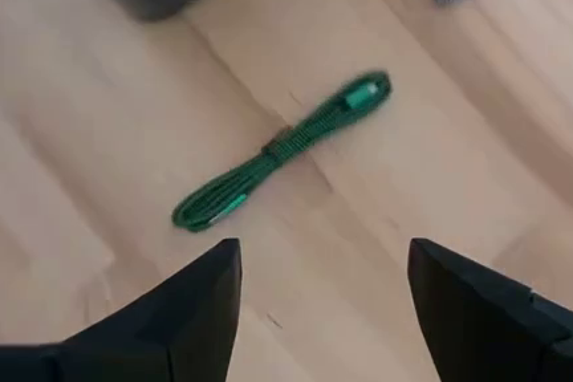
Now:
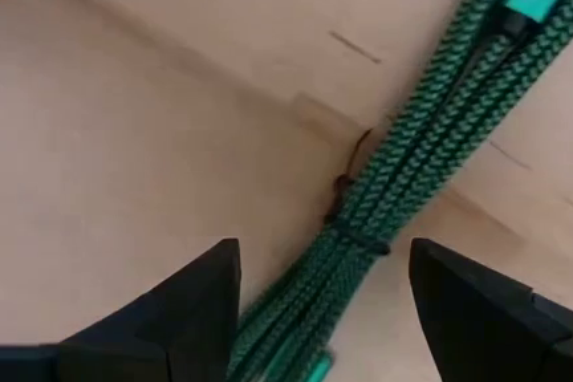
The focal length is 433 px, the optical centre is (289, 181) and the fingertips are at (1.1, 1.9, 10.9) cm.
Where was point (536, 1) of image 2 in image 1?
[353, 102]
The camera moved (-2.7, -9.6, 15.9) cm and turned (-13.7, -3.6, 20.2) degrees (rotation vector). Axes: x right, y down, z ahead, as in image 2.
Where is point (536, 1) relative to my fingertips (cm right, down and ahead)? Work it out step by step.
Match in image 1: (353, 102)
Lens distortion: small
Without the rotation = (353, 102) rotated by (13.7, 3.6, -20.2) degrees = (334, -36)
Shift in x = 334 − 536 = -202 px
Pixels from centre = 334 − 289 = 45 px
Depth = (focal length × move right − pixels from centre × move ahead) ÷ shift = (433 × (-2.7) − 45 × 15.9) ÷ (-202) = (-1169.1 − 715.5) ÷ (-202) = -1884.6 ÷ (-202) = 9.3 cm
Right of the camera = (x − centre x) × depth ÷ focal length = (536 − 289) × 9.3 ÷ 433 = 5.3 cm
Down from the camera = (y − centre y) × depth ÷ focal length = (1 − 181) × 9.3 ÷ 433 = -3.9 cm
From the fingertips = (right, down, depth) − fingertips = (5.3, -3.9, 9.3) − (1.1, 1.9, 10.9) = (4.2, -5.8, -1.6) cm
Between the fingers? no
